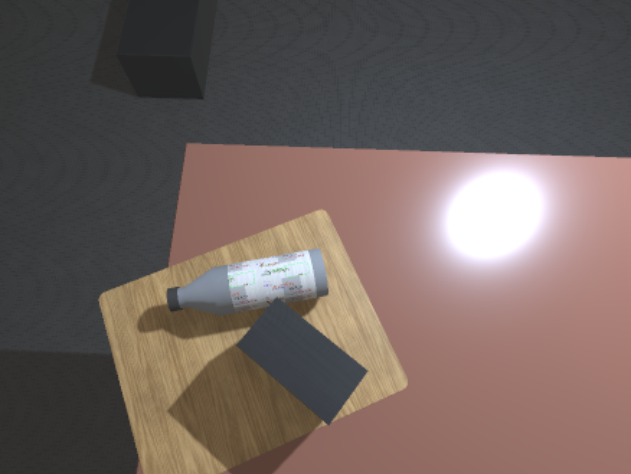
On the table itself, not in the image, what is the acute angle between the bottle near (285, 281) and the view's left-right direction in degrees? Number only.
12

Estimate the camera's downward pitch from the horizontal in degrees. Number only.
69

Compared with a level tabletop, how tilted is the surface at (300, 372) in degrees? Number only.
0

